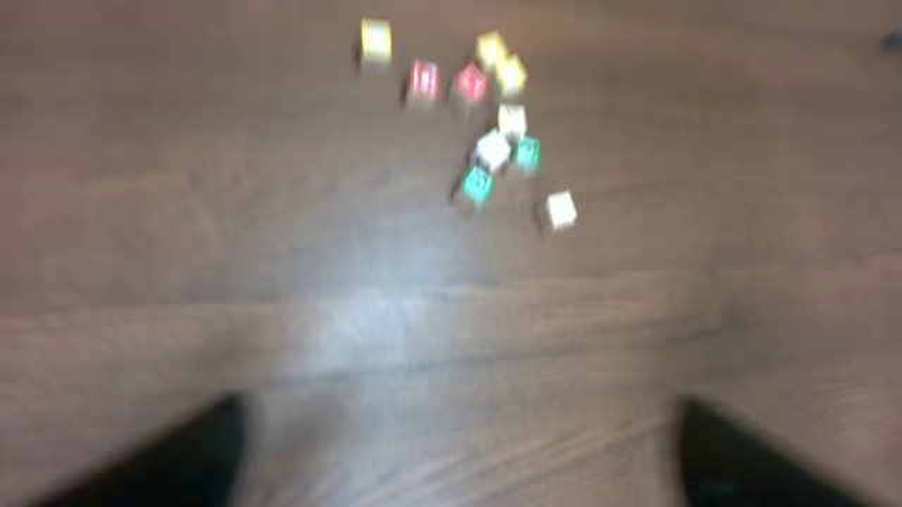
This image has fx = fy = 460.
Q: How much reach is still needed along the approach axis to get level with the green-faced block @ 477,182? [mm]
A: Ignoring sideways offset, the green-faced block @ 477,182 is ahead of the fingertips along the tool axis by 387 millimeters.
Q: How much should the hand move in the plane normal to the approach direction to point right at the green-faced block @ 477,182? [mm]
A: In the gripper's frame, pointing the fingers straight at the green-faced block @ 477,182 calls for a shift of 25 millimeters to the right and 69 millimeters down.
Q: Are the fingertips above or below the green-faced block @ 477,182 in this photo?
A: The fingertips appear below the green-faced block @ 477,182 in the photo.
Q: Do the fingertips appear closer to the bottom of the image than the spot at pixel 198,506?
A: No.
